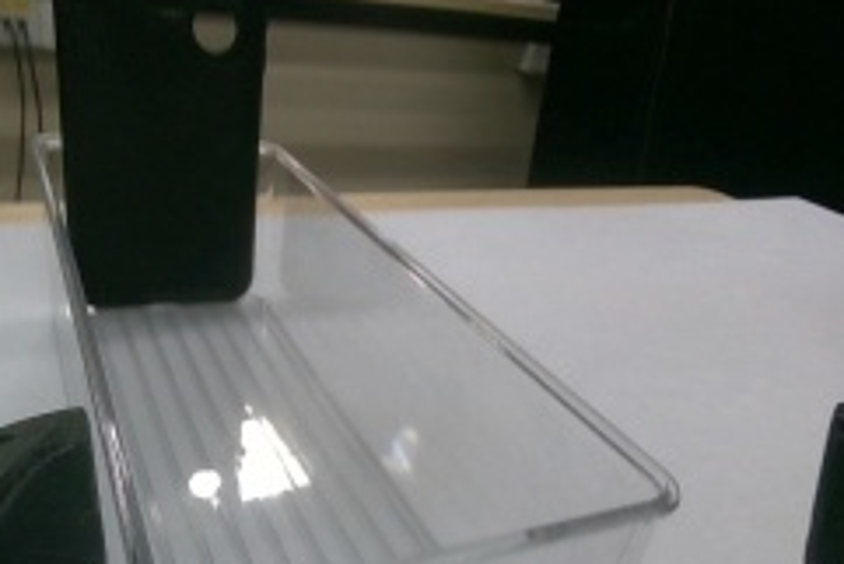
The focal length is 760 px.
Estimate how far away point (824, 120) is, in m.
1.16
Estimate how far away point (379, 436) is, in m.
0.26
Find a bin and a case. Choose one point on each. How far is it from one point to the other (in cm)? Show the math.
Bin: pixel (337, 478), depth ≈ 25.6 cm
Case: pixel (159, 134), depth ≈ 30.5 cm
Gap in the image plane ≈ 15.2 cm
Depth gap = 30.5 - 25.6 = 4.9 cm
Distance = √(gap in the image plane² + depth gap²) = √(15.2² + 4.9²) = 16.0 cm
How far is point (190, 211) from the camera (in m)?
0.33
